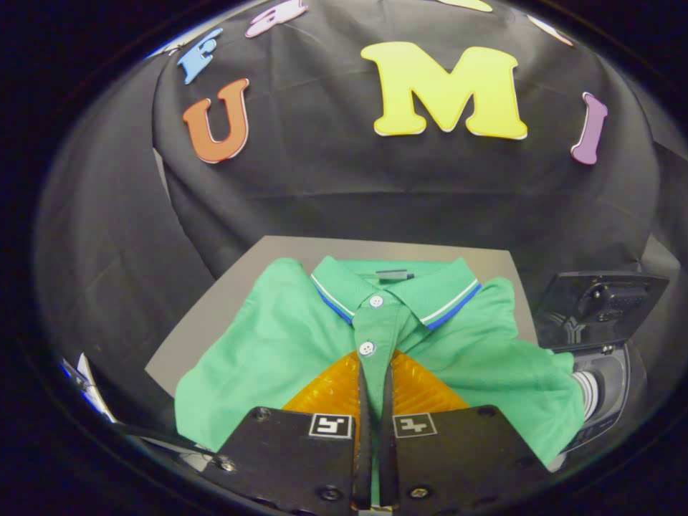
Between the spot at 289,294 and the spot at 270,190, the greater distance from the camera belongs to the spot at 270,190.
The image puts the spot at 357,97 at a depth of 41 cm.
A string stretched from the spot at 270,190 to the spot at 522,345 would measure 71 cm.
